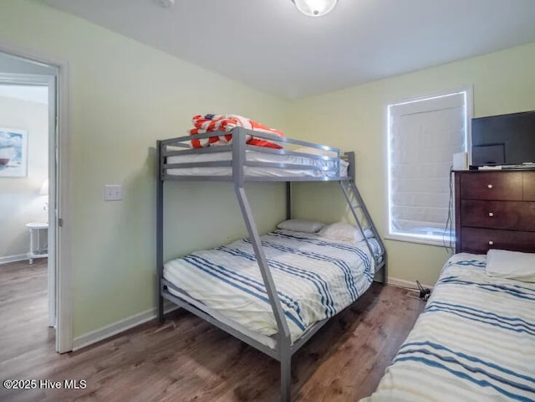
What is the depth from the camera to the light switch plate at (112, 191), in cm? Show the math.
Edges: (103, 192), (122, 193)
Physical size across the line of sight ≈ 14.6 cm
Size in pixels = √((122 - 103)² + (193 - 192)²) = 19 px
Focal length ≈ 260 px
Distance from the camera = focal length × physical size / size in pixels = 260 × 14.6 / 19 = 199.8 cm
